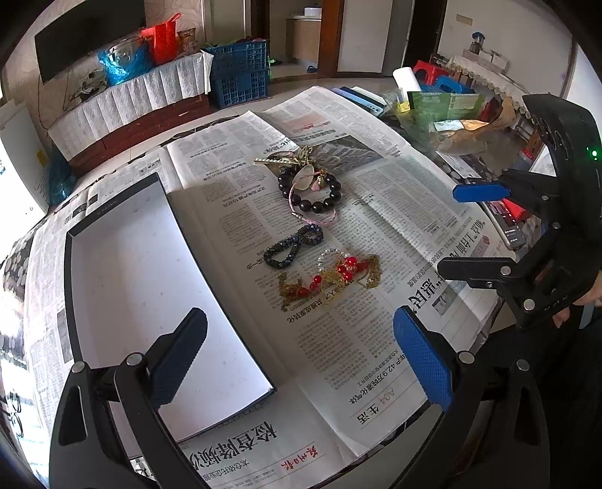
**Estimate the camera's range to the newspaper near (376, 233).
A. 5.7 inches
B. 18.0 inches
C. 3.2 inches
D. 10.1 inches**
D. 10.1 inches

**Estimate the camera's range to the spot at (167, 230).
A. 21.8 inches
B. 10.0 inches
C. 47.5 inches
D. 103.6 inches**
B. 10.0 inches

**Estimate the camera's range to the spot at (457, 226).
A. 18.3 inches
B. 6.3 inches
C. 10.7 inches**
C. 10.7 inches

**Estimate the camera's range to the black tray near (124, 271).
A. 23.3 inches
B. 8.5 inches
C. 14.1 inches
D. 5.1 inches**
B. 8.5 inches

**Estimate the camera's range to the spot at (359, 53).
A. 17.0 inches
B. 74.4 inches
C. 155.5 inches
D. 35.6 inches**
B. 74.4 inches

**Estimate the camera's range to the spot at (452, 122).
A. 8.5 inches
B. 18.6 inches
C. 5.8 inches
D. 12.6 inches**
D. 12.6 inches

